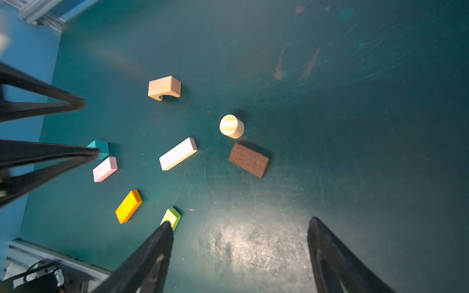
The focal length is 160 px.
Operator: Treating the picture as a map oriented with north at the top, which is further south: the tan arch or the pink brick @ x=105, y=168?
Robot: The pink brick
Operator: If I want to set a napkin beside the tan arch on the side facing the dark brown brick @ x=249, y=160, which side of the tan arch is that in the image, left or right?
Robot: Right
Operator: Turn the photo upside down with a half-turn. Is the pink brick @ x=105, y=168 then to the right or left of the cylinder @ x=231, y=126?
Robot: Right
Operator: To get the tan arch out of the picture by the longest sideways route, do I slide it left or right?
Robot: Right
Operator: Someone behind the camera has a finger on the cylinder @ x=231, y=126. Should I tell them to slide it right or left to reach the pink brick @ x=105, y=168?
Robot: Left
